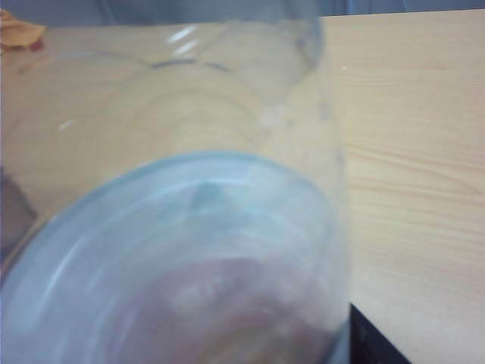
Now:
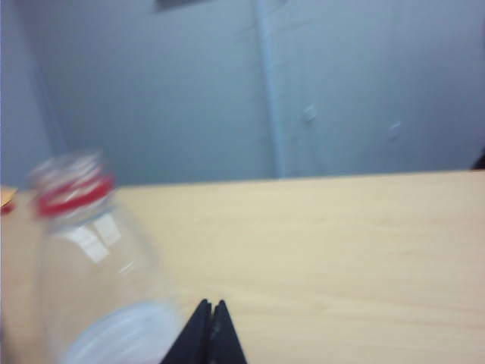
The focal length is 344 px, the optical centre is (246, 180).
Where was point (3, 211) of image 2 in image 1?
[34, 51]
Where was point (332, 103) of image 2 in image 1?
out of view
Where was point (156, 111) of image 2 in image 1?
out of view
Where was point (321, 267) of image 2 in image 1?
[456, 132]
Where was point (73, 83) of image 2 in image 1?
out of view
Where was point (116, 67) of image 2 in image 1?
out of view
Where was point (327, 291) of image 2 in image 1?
[471, 169]
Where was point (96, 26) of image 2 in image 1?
out of view
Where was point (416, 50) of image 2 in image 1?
out of view
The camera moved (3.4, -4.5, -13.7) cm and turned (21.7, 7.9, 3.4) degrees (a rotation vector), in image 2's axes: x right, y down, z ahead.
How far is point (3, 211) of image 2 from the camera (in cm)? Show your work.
Match in image 1: (34, 51)
Lens distortion: small
Without the rotation = (34, 51) rotated by (-21.7, -7.9, -3.4) degrees = (-26, 196)
Shift in x = -26 - 3 = -29 px
Pixels from centre = -26 - 246 = -272 px
Depth = (focal length * move right - pixels from centre * move ahead) / shift = (344 * 3.4 - (-272) * (-13.7)) / (-29) = (1169.6 - 3726.4) / (-29) = -2556.8 / (-29) = 88.2 cm
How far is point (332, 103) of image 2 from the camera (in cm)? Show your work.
Match in image 1: out of view, so can't triangulate
Depth ≈ 174.4 cm
